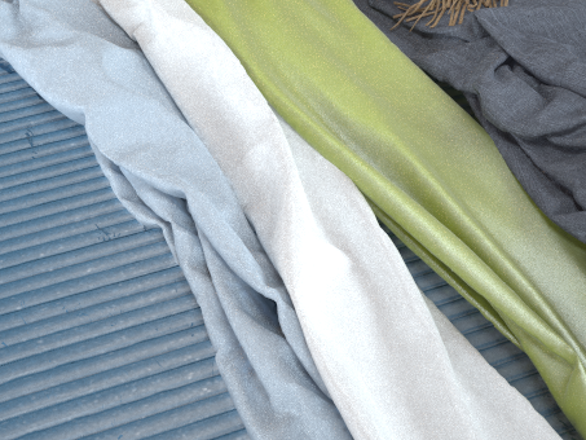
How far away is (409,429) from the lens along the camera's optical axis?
1.32 metres

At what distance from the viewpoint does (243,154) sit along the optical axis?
166 centimetres

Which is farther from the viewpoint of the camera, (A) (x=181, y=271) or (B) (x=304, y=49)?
(B) (x=304, y=49)

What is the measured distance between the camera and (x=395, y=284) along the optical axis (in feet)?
4.75

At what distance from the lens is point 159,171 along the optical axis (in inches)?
62.7

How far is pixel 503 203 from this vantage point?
61.2 inches

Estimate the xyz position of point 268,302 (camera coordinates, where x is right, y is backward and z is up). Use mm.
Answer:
(-33, -1496, -99)

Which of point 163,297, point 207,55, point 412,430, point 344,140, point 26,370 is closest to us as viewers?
point 412,430

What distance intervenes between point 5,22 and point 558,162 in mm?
900

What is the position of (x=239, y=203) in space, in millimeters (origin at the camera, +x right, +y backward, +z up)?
(-74, -1615, 22)

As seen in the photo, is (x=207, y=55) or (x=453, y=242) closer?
(x=453, y=242)

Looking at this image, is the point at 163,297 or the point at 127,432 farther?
the point at 163,297

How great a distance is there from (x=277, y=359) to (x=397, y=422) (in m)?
0.15

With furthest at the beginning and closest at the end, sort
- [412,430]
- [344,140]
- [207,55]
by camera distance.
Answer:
1. [207,55]
2. [344,140]
3. [412,430]

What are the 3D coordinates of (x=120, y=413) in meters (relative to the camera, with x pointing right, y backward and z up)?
(-0.20, -1.37, -0.21)

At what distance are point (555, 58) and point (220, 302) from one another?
2.04 feet

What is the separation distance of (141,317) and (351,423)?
334 mm

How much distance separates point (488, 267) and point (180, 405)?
402 millimetres

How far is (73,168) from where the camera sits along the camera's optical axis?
66.5 inches

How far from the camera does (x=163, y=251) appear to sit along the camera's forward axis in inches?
61.7

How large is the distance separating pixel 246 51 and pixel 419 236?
1.48 ft

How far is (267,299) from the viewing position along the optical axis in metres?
1.50

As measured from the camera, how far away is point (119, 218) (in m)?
1.61
